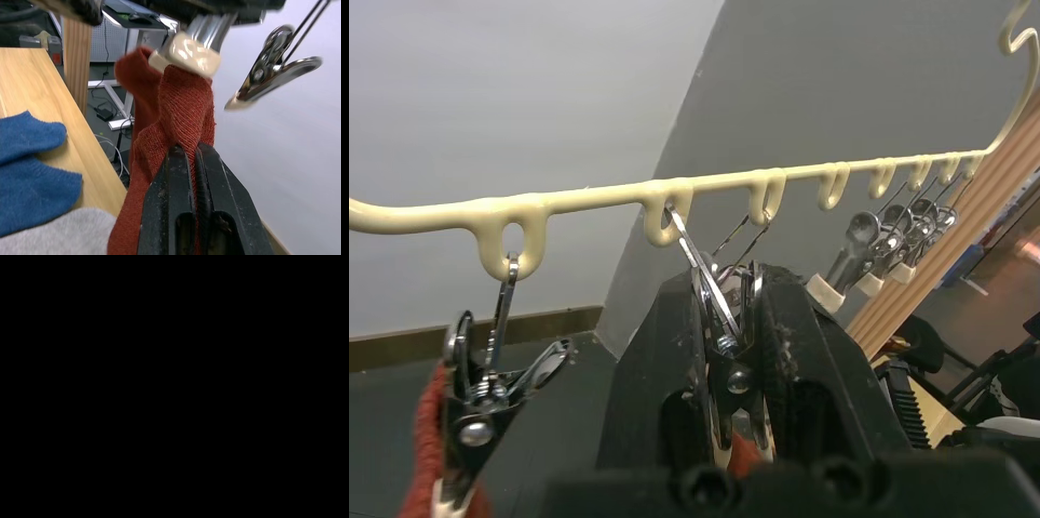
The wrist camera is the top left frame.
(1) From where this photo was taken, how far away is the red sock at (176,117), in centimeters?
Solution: 9.4 centimeters
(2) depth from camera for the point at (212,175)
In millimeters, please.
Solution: 70 millimeters
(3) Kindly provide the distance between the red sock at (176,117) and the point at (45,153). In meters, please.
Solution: 0.265 meters
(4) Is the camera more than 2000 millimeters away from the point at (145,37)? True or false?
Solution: False
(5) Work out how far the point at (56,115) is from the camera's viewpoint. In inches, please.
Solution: 13.9 inches
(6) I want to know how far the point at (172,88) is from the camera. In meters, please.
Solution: 0.098 meters
